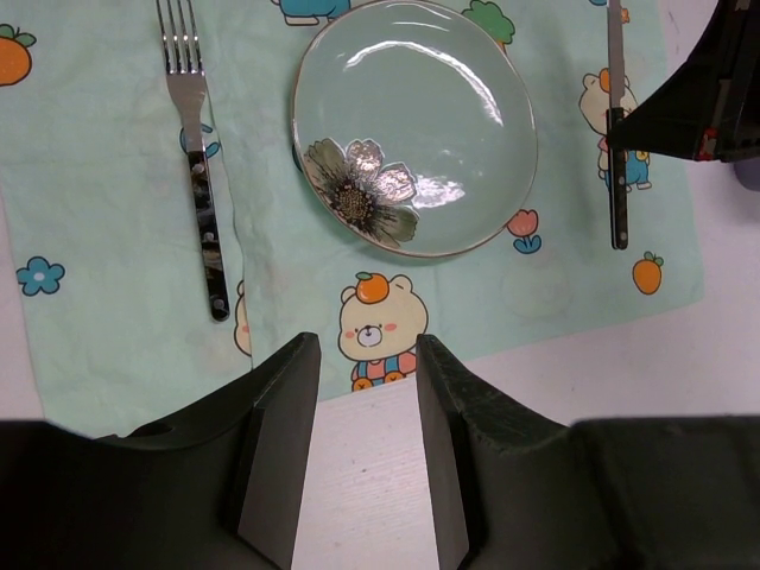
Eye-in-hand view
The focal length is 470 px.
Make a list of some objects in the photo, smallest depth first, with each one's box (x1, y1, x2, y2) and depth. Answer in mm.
- silver fork: [156, 0, 230, 322]; 316 mm
- light green plate: [292, 0, 538, 256]; 365 mm

